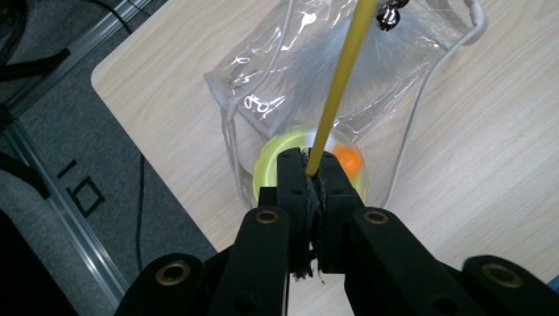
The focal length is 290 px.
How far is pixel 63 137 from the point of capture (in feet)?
3.610

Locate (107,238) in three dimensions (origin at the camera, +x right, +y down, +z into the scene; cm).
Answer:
(-64.0, 30.0, 105.6)

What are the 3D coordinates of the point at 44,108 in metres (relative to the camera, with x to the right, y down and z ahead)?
(-0.927, -0.196, 1.117)

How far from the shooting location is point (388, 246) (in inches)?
2.46

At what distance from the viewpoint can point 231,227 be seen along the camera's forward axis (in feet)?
1.253

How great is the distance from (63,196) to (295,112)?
1.120 m

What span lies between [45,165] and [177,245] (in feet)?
2.027

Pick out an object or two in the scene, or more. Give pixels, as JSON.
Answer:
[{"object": "thin yellow stick", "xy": [339, 84]}, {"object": "orange ball", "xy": [348, 159]}]

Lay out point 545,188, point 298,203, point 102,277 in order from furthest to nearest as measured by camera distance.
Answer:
point 102,277 → point 545,188 → point 298,203

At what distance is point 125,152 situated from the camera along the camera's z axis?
1.065m

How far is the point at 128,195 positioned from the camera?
1.056 meters

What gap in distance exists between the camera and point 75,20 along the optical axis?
1.122 m

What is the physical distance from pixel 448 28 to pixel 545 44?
113 millimetres

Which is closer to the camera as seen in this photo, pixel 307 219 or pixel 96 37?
pixel 307 219

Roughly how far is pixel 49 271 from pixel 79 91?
27.27 inches

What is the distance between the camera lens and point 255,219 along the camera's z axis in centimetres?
7.5

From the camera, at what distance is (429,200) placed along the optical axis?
1.166ft

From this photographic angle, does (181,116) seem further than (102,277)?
No
